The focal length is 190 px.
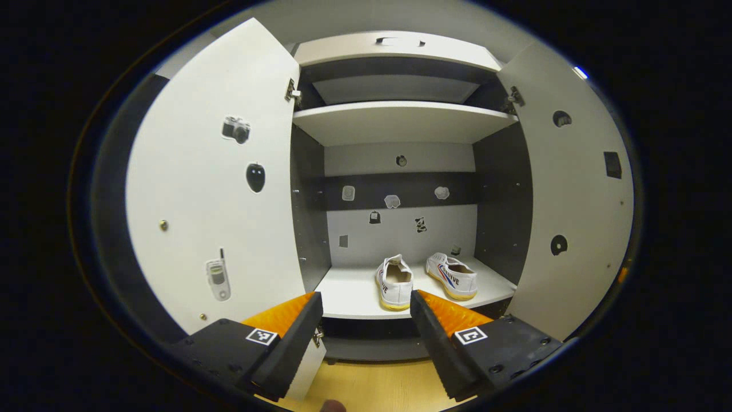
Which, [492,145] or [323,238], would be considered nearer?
[492,145]

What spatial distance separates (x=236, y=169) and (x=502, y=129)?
0.54 metres

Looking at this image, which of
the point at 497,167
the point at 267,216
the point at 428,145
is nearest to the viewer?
the point at 267,216

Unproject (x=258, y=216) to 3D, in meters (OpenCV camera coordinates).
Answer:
(-0.139, 0.012, 0.209)

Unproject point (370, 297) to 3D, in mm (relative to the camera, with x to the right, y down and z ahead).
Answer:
(13, 234, 373)

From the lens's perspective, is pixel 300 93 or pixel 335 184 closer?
pixel 300 93

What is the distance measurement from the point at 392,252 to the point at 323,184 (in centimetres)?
32.9

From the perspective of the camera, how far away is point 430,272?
451mm

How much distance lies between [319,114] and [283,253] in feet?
1.00

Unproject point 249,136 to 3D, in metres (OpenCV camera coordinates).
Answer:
(-0.146, -0.102, 0.181)

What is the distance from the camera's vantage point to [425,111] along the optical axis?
0.31m

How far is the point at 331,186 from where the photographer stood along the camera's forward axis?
22.45 inches

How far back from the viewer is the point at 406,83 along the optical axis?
1.295 ft

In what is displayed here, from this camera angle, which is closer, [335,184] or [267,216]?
[267,216]

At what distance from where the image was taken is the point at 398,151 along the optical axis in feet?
1.79

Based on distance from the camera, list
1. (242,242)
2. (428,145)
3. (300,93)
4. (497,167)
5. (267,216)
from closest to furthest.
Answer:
(242,242) < (267,216) < (300,93) < (497,167) < (428,145)

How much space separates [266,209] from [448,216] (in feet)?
1.70

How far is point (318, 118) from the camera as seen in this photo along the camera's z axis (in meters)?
0.34

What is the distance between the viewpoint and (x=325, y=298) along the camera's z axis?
36.5 centimetres

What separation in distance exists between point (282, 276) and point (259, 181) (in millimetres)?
168

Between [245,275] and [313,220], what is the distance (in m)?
0.29

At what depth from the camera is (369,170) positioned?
55.8 cm

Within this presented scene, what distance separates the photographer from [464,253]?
0.55 metres
